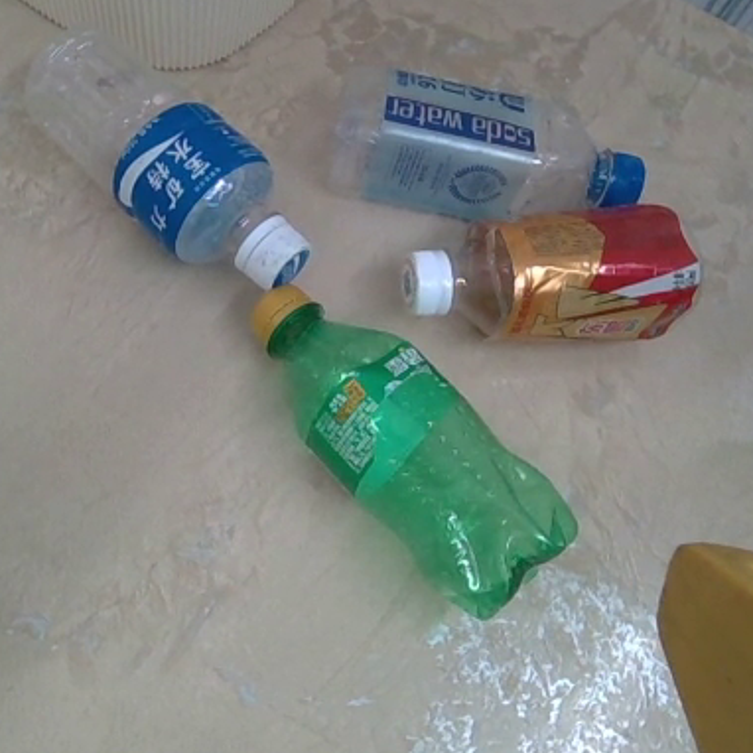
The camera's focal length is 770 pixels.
**Question:** To drag a cursor across this photo from the blue-labelled bottle at pixel (164, 172) to the red-and-gold bottle at pixel (566, 274), which way would you move the mouse, right or left? Return JSON.
**Answer:** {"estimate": "right"}

**Question:** Is it true or false that the red-and-gold bottle at pixel (566, 274) lies on the side of the blue-labelled bottle at pixel (164, 172) opposite the right? Return JSON.
**Answer:** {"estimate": "false"}

**Question:** If the green bottle at pixel (430, 448) switched sides relative to the gripper, would it end up on the camera's left? Return JSON.
**Answer:** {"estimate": "yes"}

**Question:** Which edge of the image, right or left, is the green bottle at pixel (430, 448) closer to than the gripper is? Return JSON.
**Answer:** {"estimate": "right"}

**Question:** If you rotated this photo by 180 degrees, would the blue-labelled bottle at pixel (164, 172) be the higher of the two, compared with the green bottle at pixel (430, 448)? Return JSON.
**Answer:** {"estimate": "no"}

